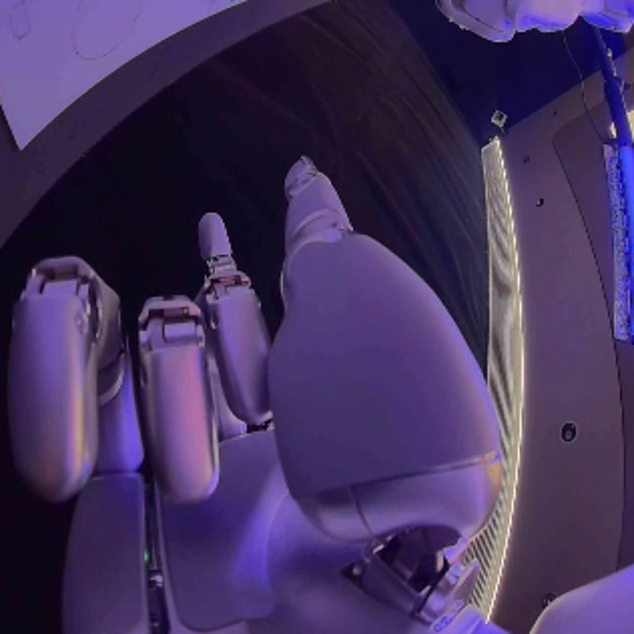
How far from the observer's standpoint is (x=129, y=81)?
0.189 m

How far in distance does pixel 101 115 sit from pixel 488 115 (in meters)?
3.576

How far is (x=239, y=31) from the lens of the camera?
0.313 metres

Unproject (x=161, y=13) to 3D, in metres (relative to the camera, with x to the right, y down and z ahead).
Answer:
(-0.136, -0.215, 0.151)

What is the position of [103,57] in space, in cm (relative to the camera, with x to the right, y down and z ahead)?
(-17.3, -16.5, 13.2)

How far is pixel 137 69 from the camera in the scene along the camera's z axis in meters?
0.187

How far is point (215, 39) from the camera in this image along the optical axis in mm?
276

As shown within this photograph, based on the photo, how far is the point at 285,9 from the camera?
0.378m

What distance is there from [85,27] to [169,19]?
0.333 ft

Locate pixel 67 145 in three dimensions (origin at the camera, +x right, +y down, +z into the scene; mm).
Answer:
(-237, -124, 165)

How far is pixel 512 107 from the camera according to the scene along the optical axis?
2.257m

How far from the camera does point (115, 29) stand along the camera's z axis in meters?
0.121

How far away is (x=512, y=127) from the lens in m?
2.399

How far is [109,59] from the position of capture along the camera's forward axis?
14.0 centimetres
